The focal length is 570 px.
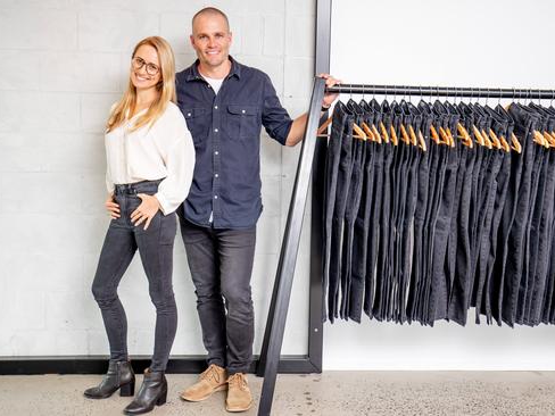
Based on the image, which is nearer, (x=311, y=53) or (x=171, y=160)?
(x=171, y=160)

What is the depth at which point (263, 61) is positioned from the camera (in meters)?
2.70

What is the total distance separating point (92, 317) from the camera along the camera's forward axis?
2.83 m

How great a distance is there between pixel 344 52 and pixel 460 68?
58 centimetres

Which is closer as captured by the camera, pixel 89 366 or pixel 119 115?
pixel 119 115

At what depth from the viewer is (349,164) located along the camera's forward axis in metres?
2.24

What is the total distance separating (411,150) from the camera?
7.36ft

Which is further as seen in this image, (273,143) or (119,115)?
(273,143)

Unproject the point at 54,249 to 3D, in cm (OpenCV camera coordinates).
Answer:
(-109, 20, 278)

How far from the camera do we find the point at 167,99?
227 centimetres

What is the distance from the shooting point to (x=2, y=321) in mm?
2804

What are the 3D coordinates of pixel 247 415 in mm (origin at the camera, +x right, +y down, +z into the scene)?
(-128, 881, 2404)

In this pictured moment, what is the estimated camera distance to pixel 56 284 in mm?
2796

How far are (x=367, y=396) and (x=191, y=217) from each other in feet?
3.78

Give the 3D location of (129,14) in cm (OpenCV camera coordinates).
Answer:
(-69, -91, 265)

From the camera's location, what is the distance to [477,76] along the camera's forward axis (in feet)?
9.03

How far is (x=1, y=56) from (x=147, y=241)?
120 centimetres

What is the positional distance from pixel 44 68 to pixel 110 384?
149 cm

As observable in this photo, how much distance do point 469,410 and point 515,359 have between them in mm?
612

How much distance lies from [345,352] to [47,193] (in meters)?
1.67

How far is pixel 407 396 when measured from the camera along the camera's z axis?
261 centimetres
